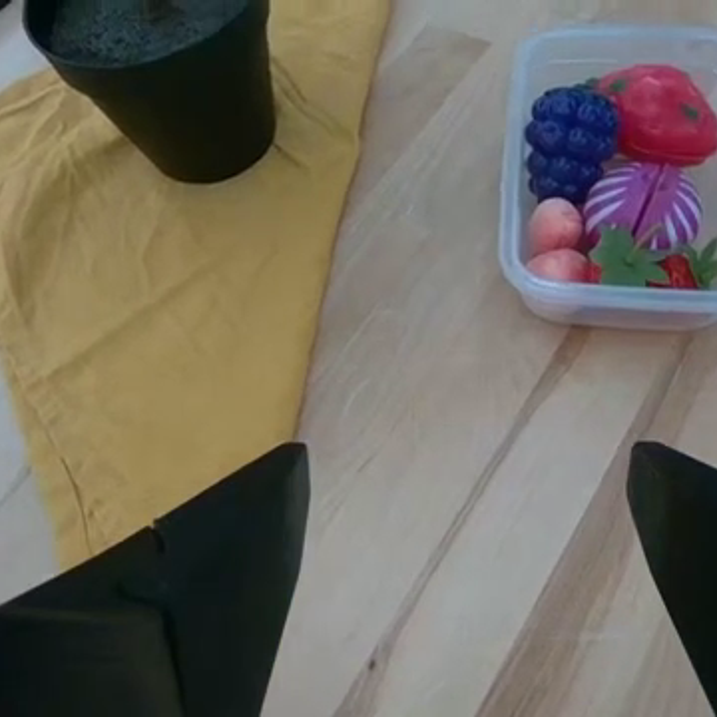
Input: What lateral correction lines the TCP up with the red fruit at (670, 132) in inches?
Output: My estimate is 4.6 inches right.
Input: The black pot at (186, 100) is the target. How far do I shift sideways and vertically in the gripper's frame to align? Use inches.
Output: It's 4.9 inches left and 2.7 inches up.
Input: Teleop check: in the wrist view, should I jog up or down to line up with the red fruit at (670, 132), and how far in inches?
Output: 2.2 inches up.
